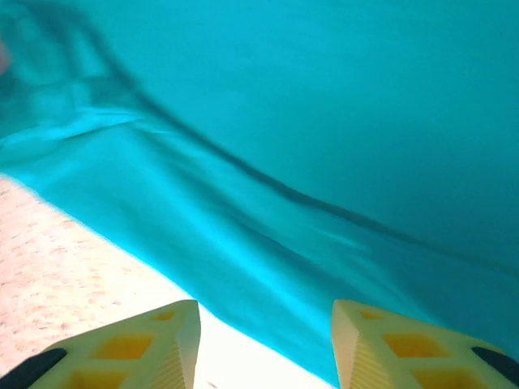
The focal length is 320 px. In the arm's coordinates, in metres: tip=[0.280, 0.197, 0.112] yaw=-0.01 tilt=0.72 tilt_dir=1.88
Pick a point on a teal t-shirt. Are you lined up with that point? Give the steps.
Teal t-shirt: pixel (293, 156)
Going straight down, the gripper lands at: (309, 292)
Gap right in the image ≈ -0.007 m
Gap up in the image ≈ 0.082 m
Image right, in the arm's axes = (cos(yaw), sin(yaw)) = (cos(-0.01), sin(-0.01)) = (1.000, -0.010)
Image up, in the arm's axes = (-sin(yaw), cos(yaw)) = (0.010, 1.000)
Move = gap right × image right + gap up × image up = -0.007 × (1.000, -0.010) + 0.082 × (0.010, 1.000) = (-0.006, 0.082) m
New position = tip + move = (0.280, 0.197) + (-0.006, 0.082) = (0.274, 0.279) m
Distance to move = √((-0.006)² + 0.082²) = 0.082 m
Lined up (within 0.02 m)? 0.082 ≥ 0.02, so no
